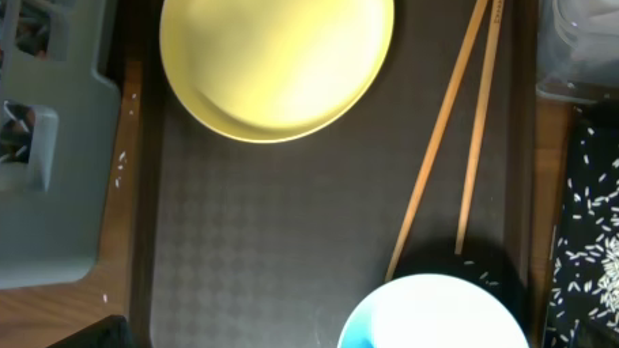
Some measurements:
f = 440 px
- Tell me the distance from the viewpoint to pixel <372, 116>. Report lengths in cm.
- about 33.2 cm
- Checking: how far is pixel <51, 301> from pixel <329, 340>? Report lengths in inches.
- about 9.9 in
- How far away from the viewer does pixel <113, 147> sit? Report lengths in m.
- about 0.392 m
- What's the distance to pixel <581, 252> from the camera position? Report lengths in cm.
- about 28.4 cm
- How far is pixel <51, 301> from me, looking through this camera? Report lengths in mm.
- about 398 mm
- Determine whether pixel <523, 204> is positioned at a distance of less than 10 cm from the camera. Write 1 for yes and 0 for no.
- 0
